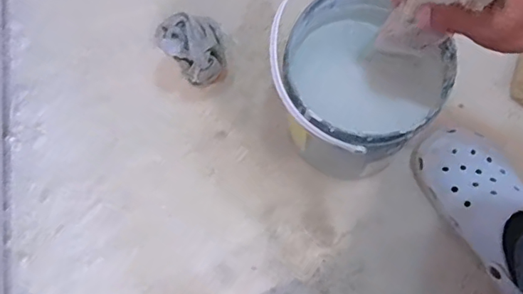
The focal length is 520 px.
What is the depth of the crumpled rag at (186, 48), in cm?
62.9
